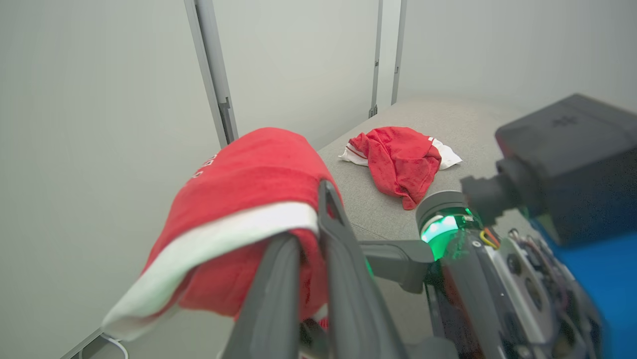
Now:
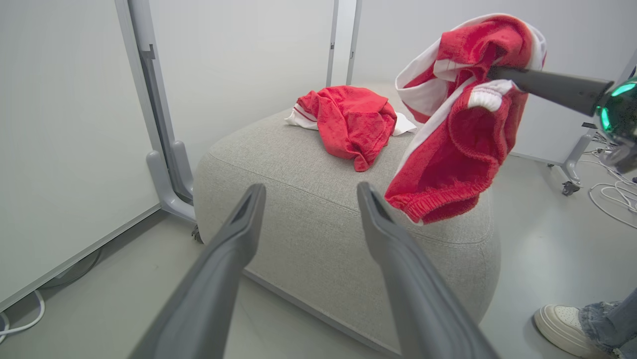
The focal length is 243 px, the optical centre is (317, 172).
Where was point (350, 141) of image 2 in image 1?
[398, 184]
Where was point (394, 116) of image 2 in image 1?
[438, 158]
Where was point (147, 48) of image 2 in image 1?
[224, 100]
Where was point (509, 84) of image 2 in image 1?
moved
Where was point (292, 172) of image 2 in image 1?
[349, 209]
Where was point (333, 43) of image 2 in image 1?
[378, 60]
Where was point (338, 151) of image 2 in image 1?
[388, 191]
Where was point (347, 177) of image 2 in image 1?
[396, 215]
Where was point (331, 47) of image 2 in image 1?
[376, 64]
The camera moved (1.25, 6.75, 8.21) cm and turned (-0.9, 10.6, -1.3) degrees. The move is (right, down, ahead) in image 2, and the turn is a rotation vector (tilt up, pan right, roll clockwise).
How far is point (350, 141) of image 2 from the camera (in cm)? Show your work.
Match in image 1: (398, 184)
Lens distortion: small
Without the rotation = (398, 184) rotated by (0.9, -10.6, 1.3) degrees = (350, 181)
Shift in y = 181 - 141 = 40 px
Pixels from centre = 181 - 172 = 9 px
Depth = (focal length * move down - pixels from centre * move ahead) / shift = (243 * 6.75 - 9 * 8.21) / 40 = (1640.25 - 73.89) / 40 = 1566.36 / 40 = 39.2 cm
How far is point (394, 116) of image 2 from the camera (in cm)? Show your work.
Match in image 1: (438, 158)
Lens distortion: small
Without the rotation = (438, 158) rotated by (0.9, -10.6, 1.3) degrees = (386, 157)
Shift in y = 157 - 116 = 41 px
Pixels from centre = 157 - 172 = -15 px
Depth = (focal length * move down - pixels from centre * move ahead) / shift = (243 * 6.75 - (-15) * 8.21) / 41 = (1640.25 - (-123.15)) / 41 = 1763.4 / 41 = 43.0 cm
